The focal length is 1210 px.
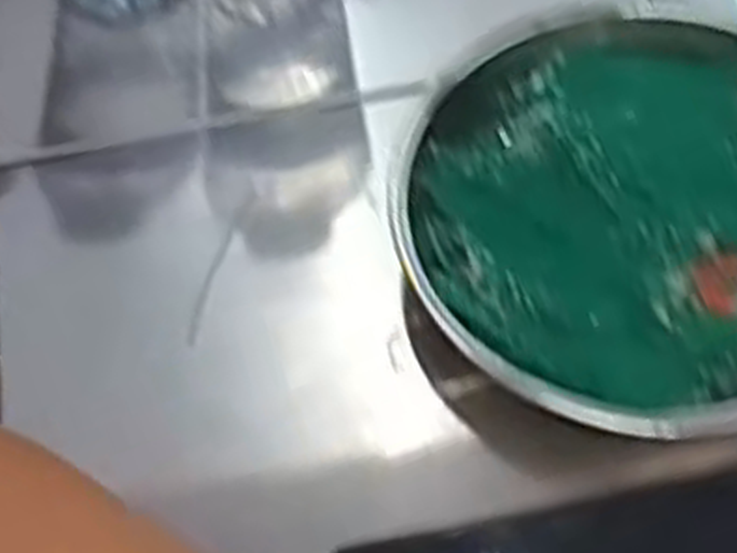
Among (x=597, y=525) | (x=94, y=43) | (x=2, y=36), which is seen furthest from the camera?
(x=2, y=36)

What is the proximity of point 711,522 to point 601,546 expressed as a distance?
38 mm

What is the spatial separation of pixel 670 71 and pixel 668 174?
4.6 centimetres

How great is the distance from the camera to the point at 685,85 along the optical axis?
49.1 cm

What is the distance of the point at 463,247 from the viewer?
462 millimetres

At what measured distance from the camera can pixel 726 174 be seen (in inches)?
18.96

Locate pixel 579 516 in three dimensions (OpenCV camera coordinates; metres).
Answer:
(0.072, 0.082, 0.412)

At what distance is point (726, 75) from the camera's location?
491 millimetres

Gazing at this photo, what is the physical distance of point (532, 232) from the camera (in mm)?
459

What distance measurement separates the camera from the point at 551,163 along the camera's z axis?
47.7 cm

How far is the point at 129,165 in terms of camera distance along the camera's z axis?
26.15 inches

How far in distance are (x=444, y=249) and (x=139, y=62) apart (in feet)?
0.840

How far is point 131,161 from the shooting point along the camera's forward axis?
0.661 metres

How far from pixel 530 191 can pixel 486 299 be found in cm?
5.2

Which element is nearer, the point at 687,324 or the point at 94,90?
the point at 687,324

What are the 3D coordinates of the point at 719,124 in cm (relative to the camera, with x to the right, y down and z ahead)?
(14.1, -6.1, 48.5)

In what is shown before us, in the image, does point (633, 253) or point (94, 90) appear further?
point (94, 90)

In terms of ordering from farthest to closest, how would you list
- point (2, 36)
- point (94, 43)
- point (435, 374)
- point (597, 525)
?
point (2, 36), point (94, 43), point (435, 374), point (597, 525)

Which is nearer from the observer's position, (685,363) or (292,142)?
(685,363)

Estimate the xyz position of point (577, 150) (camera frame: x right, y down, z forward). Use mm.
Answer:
(82, -50, 475)

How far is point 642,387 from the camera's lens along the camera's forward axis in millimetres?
432

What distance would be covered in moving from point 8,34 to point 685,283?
18.31 inches
